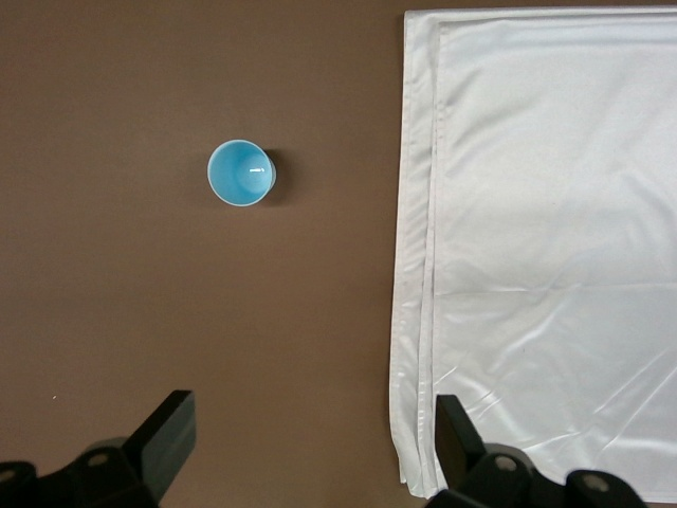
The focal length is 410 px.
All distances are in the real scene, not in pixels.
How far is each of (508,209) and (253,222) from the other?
1.146 ft

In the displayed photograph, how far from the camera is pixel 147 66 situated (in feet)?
1.750

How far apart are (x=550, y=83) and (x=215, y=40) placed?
0.436 metres

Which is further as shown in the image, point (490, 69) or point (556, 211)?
point (556, 211)

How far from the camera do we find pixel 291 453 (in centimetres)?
63.5

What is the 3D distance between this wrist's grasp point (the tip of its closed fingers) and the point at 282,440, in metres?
0.522

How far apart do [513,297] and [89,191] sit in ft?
2.009

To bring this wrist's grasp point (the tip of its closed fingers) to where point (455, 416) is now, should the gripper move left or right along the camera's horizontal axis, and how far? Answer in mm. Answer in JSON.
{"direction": "right", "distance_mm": 47}

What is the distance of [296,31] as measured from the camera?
52.2 cm

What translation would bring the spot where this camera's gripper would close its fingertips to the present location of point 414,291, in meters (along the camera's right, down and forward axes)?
(0.112, -0.016, 0.415)

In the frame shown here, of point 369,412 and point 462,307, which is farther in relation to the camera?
point 369,412

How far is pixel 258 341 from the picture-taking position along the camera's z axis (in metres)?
0.601

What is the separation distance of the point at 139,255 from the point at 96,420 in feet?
0.910

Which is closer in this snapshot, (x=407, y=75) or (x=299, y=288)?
(x=407, y=75)

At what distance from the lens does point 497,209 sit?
1.821 feet

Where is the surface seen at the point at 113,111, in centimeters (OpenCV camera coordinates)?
(-30.6, -19.7, 54.5)

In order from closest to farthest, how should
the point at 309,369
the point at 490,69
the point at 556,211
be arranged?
the point at 490,69 → the point at 556,211 → the point at 309,369

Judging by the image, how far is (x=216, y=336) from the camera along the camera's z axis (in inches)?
23.65

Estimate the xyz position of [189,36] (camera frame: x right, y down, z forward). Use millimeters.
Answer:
(-196, -287, 525)

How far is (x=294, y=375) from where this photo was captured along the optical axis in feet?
2.000

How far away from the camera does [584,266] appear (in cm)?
56.7

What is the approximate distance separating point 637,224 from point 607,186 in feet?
0.227

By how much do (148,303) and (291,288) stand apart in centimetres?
21.1

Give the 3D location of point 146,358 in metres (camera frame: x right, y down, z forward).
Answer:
(-0.292, 0.149, 0.610)

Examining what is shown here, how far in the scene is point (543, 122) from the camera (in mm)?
533

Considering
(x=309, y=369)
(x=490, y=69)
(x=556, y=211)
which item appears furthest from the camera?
(x=309, y=369)

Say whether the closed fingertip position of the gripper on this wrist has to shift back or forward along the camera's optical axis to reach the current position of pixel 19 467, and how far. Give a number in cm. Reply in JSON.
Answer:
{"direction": "back", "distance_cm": 6.1}
